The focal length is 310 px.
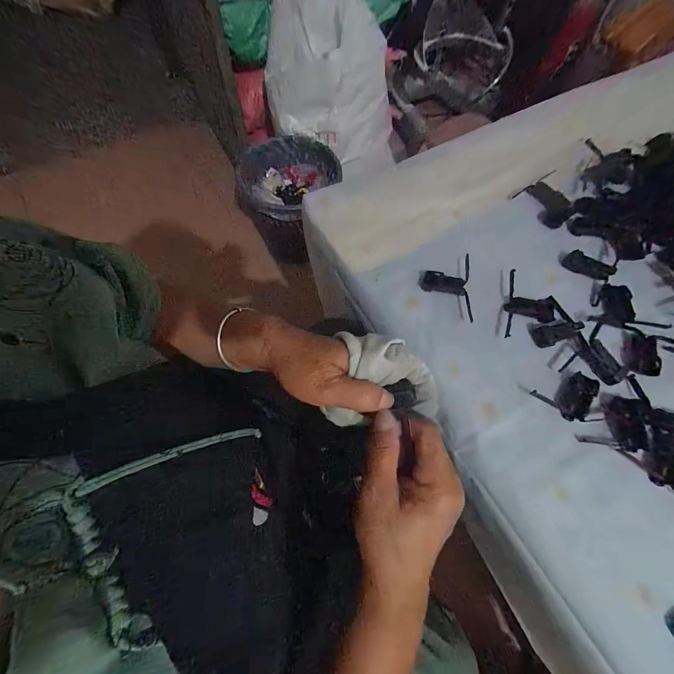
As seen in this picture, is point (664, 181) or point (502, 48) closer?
point (664, 181)

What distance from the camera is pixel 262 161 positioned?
886 millimetres

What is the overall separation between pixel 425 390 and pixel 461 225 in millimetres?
250

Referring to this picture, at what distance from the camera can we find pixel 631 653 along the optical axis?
8.95 inches

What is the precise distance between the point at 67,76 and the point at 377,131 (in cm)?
71.8

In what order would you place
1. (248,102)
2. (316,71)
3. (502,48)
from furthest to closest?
(502,48) > (248,102) > (316,71)

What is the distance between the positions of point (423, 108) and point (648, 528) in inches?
57.62

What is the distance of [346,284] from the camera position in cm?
35.5

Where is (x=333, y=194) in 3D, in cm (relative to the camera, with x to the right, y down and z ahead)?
(-0.4, -18.0, 38.9)

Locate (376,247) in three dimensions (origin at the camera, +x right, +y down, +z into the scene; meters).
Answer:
(0.046, -0.107, 0.364)

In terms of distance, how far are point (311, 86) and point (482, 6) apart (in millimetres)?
686

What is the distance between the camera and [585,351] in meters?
0.311

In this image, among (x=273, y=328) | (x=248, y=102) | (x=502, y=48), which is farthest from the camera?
(x=502, y=48)

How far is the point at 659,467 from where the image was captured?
0.889 feet

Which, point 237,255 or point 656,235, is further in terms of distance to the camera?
point 237,255

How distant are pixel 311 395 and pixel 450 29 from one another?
1398 mm

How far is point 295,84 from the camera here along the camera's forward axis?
0.770 m

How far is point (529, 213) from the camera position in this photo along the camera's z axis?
1.292 feet

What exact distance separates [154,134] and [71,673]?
912mm

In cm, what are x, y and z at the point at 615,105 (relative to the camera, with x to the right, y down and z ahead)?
(44.1, -36.6, 48.7)

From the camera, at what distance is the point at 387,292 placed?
1.132 feet

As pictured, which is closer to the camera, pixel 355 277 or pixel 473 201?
pixel 355 277

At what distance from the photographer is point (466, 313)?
33.3cm
